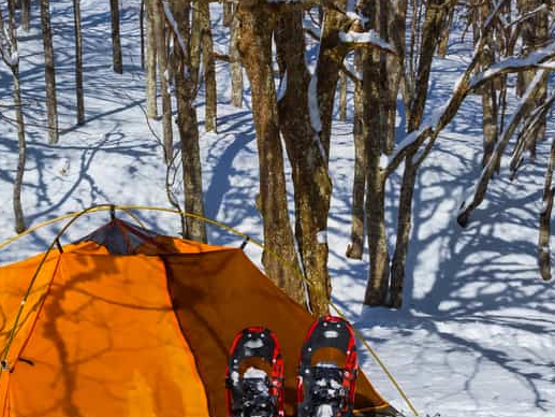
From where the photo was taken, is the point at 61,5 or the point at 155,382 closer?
the point at 155,382

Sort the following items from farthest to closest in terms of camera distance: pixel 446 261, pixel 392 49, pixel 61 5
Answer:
pixel 61 5 → pixel 446 261 → pixel 392 49

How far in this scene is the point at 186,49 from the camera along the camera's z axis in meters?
11.0

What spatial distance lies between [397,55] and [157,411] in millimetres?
3740

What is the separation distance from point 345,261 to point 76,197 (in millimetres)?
5181

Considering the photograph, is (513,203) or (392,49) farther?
(513,203)

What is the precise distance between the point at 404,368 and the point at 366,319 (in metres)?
3.91

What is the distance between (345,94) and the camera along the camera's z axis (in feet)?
64.7

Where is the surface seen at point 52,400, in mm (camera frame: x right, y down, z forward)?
(-1271, 1081, 4612)

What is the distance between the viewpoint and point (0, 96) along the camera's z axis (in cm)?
1883

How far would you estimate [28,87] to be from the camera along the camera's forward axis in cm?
2015

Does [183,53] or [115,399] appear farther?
[183,53]

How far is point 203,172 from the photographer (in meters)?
16.8

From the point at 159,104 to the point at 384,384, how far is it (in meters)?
14.3

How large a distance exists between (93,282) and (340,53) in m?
3.41

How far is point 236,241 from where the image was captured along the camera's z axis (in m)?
15.4

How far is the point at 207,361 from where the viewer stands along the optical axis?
5.20 m

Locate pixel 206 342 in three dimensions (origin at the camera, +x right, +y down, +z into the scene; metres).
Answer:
(-0.45, 0.85, 5.29)

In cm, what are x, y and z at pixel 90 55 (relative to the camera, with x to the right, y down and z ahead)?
(-557, -456, 2472)

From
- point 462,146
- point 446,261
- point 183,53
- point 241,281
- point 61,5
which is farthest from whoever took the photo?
point 61,5

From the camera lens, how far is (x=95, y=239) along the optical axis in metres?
5.36

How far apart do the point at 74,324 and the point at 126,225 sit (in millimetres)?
853

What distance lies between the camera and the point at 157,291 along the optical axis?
5314 millimetres
